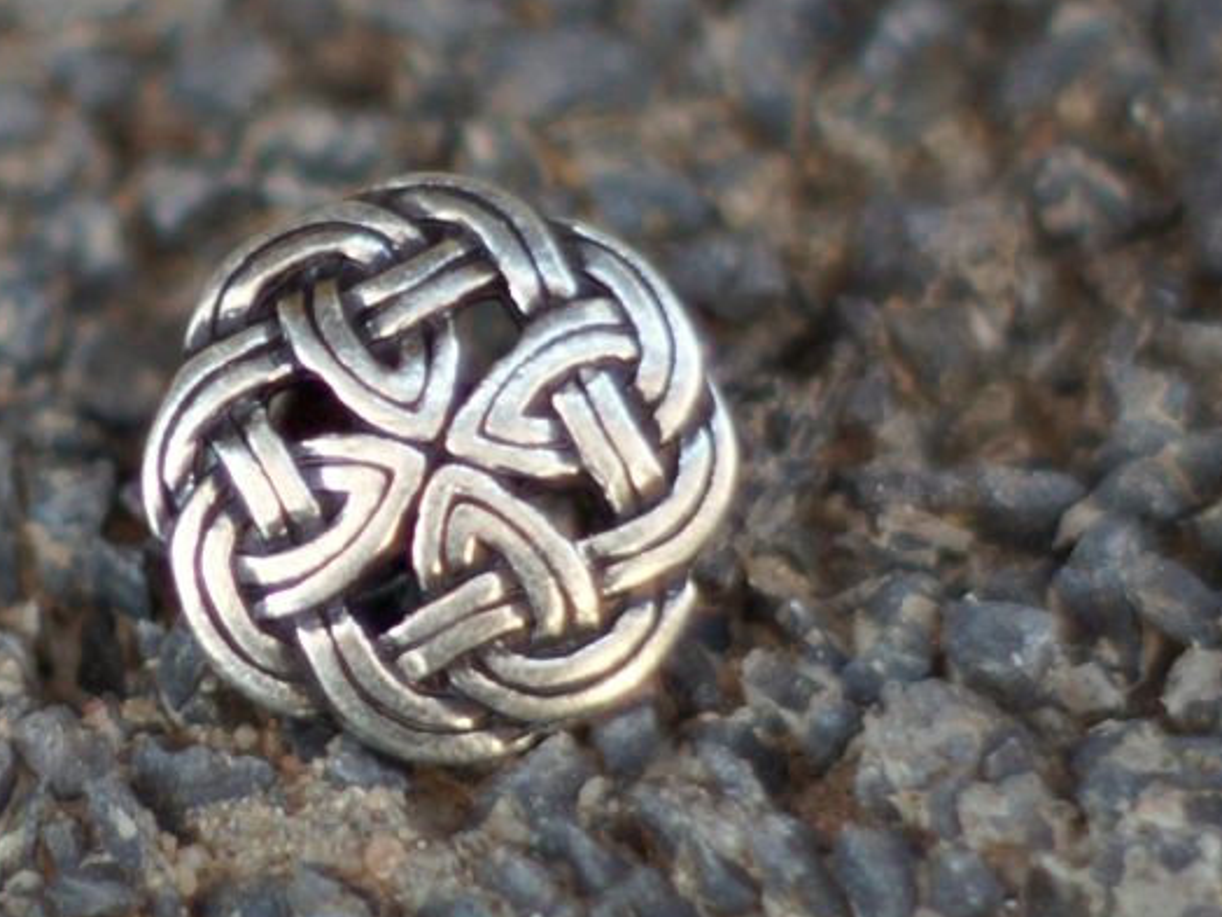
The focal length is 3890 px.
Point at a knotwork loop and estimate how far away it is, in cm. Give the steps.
Location: (437, 467)
Opposite edges: (148, 453), (731, 486)
Size in the image = sqrt((731 - 148)^2 + (486 - 453)^2) = 584 px
Physical size ≈ 1.7 cm
Depth = focal length * physical size / size in the image = 3890 * 1.7 / 584 = 11.3 cm
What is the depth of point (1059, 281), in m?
0.13
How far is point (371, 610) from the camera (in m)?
0.12
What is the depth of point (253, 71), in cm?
13.3
